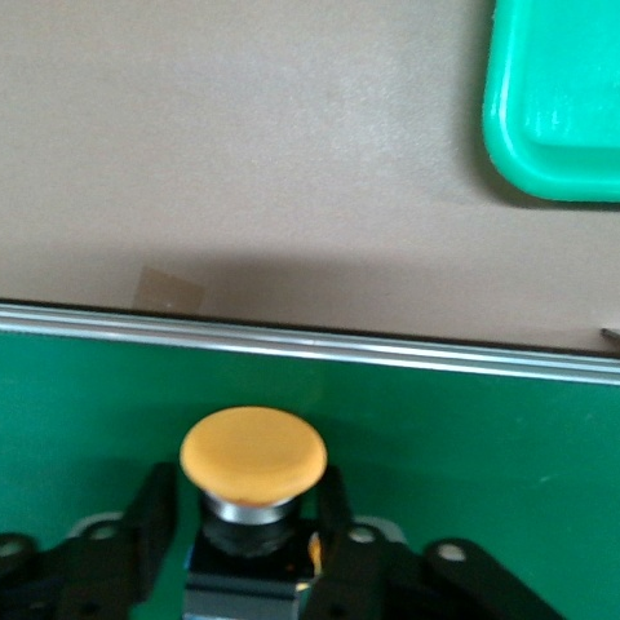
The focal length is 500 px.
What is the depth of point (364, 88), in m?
0.20
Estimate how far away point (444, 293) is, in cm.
21.4
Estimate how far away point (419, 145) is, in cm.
20.2
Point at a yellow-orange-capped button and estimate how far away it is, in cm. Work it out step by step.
Pixel: (256, 457)
Edge pixels: (181, 457), (326, 457)
Apparent span = 326 - 181 = 145 px
Physical span ~ 3.9 cm
Distance = focal length * physical span / apparent span = 500 * 3.9 / 145 = 13.4 cm
